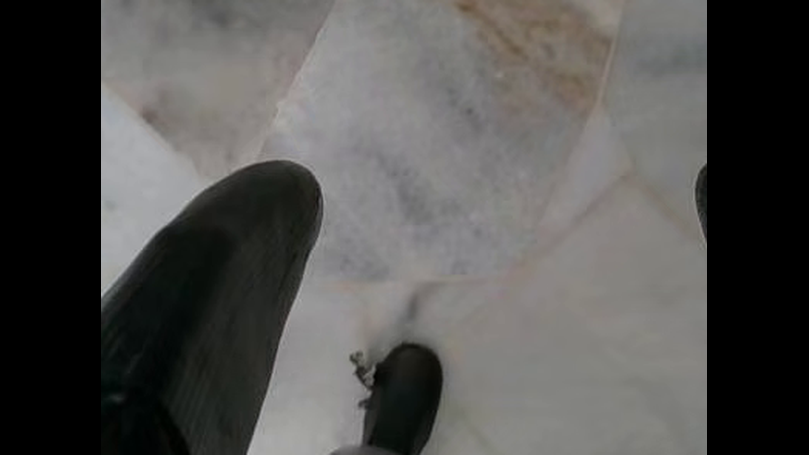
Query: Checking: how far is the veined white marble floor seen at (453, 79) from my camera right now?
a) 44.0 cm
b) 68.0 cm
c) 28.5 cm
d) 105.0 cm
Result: b)
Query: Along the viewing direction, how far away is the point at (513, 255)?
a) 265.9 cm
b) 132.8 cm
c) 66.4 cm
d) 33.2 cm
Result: c)
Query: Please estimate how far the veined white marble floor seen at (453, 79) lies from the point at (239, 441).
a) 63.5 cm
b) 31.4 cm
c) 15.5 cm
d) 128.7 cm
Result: a)
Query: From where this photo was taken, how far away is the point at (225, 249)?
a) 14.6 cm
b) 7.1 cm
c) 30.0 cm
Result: b)
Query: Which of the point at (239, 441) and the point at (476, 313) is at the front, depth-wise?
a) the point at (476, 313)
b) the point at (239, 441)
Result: b)
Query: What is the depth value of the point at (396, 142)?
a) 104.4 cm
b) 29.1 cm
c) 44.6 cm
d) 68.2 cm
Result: d)
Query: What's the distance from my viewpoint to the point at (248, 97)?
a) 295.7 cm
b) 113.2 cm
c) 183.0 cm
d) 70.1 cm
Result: d)
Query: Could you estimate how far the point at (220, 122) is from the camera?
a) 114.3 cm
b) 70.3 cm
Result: b)
